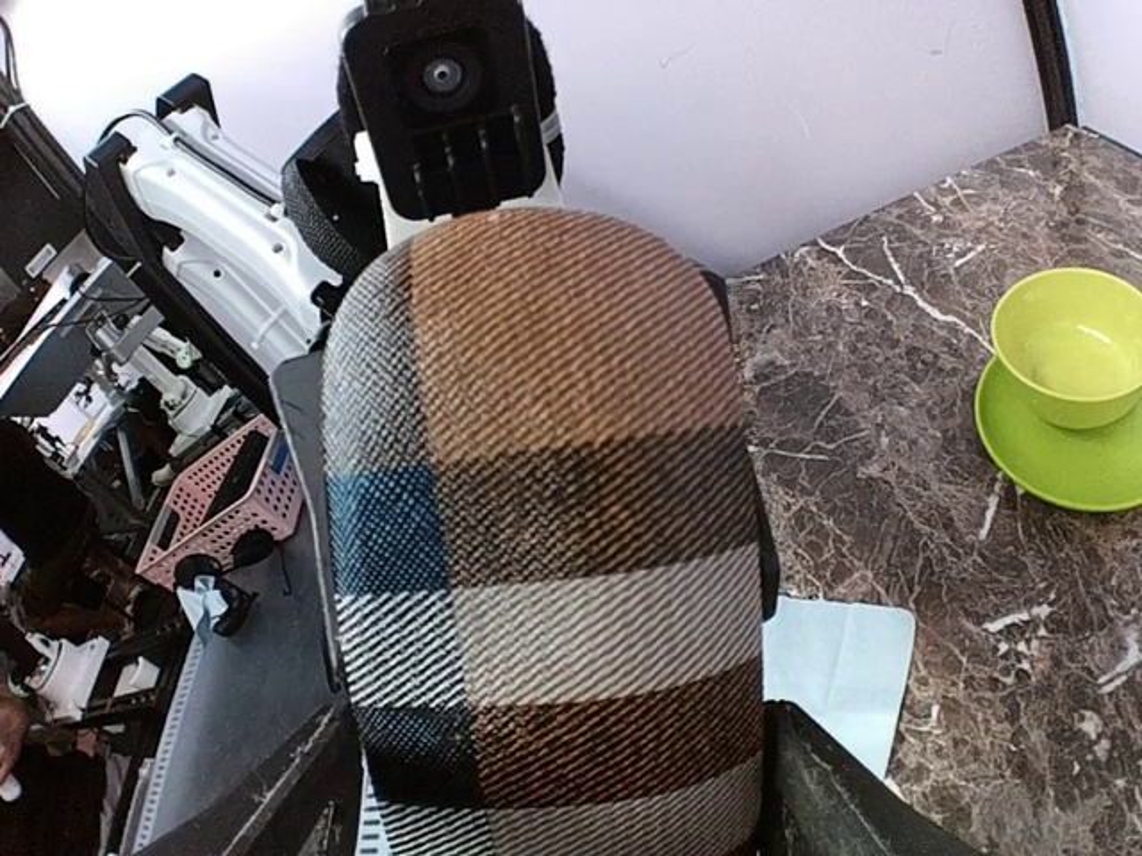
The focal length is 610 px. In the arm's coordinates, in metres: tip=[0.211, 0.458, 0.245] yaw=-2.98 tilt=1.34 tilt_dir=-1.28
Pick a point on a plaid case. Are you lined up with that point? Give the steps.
Plaid case: at (541, 477)
Going straight down, the gripper lands at: (556, 739)
Gap right in the image ≈ 0.022 m (measured parallel to the ground, though from here the point appears left of the landing spot)
Gap up in the image ≈ 0.015 m
Image right, in the arm's axes = (cos(yaw), sin(yaw)) = (cos(-2.98), sin(-2.98)) = (-0.987, -0.161)
Image up, in the arm's axes = (-sin(yaw), cos(yaw)) = (0.161, -0.987)
Move = gap right * image right + gap up * image up = 0.022 * (-0.987, -0.161) + 0.015 * (0.161, -0.987) = (-0.019, -0.018) m
Target = tip + move = (0.211, 0.458) + (-0.019, -0.018) = (0.192, 0.440) m
Length of the move = sqrt((-0.019)^2 + (-0.018)^2) = 0.026 m
Lined up (within 0.02 m)? 0.026 >= 0.02, so no
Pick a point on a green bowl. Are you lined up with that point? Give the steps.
Green bowl: at (1064, 325)
Going straight down, the gripper lands at: (556, 739)
Gap right in the image ≈ 0.268 m
Gap up in the image ≈ 0.236 m
Image right, in the arm's axes = (cos(yaw), sin(yaw)) = (cos(-2.98), sin(-2.98)) = (-0.987, -0.161)
Image up, in the arm's axes = (-sin(yaw), cos(yaw)) = (0.161, -0.987)
Move = gap right * image right + gap up * image up = 0.268 * (-0.987, -0.161) + 0.236 * (0.161, -0.987) = (-0.227, -0.276) m
Target = tip + move = (0.211, 0.458) + (-0.227, -0.276) = (-0.016, 0.182) m
Length of the move = sqrt((-0.227)^2 + (-0.276)^2) = 0.357 m
Lined up (within 0.02 m)? 0.357 >= 0.02, so no
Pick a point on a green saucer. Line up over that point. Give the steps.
Green saucer: at (1084, 471)
Going straight down, the gripper lands at: (556, 739)
Gap right in the image ≈ 0.220 m
Gap up in the image ≈ 0.143 m
Image right, in the arm's axes = (cos(yaw), sin(yaw)) = (cos(-2.98), sin(-2.98)) = (-0.987, -0.161)
Image up, in the arm's axes = (-sin(yaw), cos(yaw)) = (0.161, -0.987)
Move = gap right * image right + gap up * image up = 0.220 * (-0.987, -0.161) + 0.143 * (0.161, -0.987) = (-0.194, -0.177) m
Target = tip + move = (0.211, 0.458) + (-0.194, -0.177) = (0.017, 0.281) m
Length of the move = sqrt((-0.194)^2 + (-0.177)^2) = 0.263 m
Lined up to begin with (within 0.02 m)? 0.263 >= 0.02, so no
